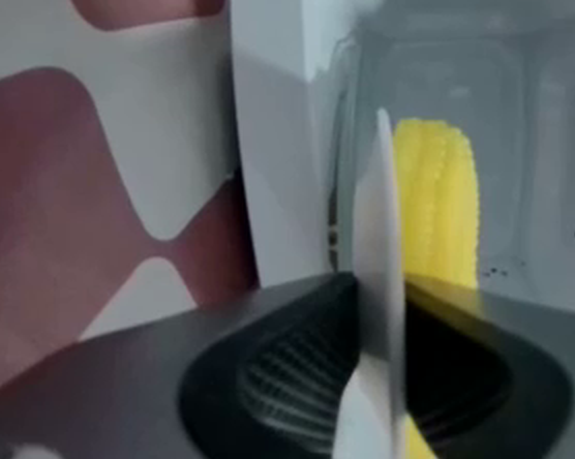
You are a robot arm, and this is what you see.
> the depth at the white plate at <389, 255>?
3.6 inches
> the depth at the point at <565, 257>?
9.6 inches
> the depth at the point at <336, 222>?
5.5 inches
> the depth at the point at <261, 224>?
5.0 inches
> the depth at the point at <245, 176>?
4.7 inches
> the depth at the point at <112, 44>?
3.0 inches
